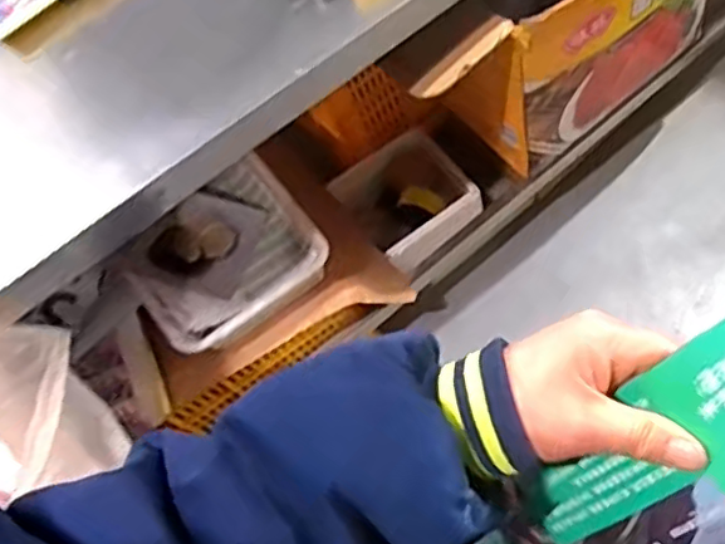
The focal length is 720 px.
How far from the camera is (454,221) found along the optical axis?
1.40 metres

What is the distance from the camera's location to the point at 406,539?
11.65 inches

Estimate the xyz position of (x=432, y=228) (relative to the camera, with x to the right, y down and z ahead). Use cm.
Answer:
(14.7, -8.4, 141.6)

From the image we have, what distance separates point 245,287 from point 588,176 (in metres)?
0.75

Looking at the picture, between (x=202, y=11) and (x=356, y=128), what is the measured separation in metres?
0.52

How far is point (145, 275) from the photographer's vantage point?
1.25m

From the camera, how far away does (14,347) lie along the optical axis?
0.80 metres

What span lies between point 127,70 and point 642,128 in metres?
0.99

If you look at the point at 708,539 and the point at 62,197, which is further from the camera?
the point at 62,197

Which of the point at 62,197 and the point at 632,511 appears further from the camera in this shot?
the point at 62,197

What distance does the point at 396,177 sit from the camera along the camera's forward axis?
4.985ft

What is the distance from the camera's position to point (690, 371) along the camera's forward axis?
0.956 ft

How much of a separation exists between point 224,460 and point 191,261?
94.0 cm

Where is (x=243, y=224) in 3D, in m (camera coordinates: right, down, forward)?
(-0.169, -0.073, 1.227)

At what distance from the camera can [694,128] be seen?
1.47 m

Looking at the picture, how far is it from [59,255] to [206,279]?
1.371ft

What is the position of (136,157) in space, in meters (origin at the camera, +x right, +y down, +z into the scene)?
(-0.298, -0.160, 1.147)

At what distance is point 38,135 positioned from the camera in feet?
3.53

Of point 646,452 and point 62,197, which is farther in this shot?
point 62,197

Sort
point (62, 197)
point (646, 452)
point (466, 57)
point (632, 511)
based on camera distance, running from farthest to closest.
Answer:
1. point (62, 197)
2. point (466, 57)
3. point (632, 511)
4. point (646, 452)

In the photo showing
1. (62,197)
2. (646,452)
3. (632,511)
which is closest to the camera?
(646,452)

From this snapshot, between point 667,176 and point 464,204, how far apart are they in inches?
18.08

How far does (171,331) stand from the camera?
3.771 ft
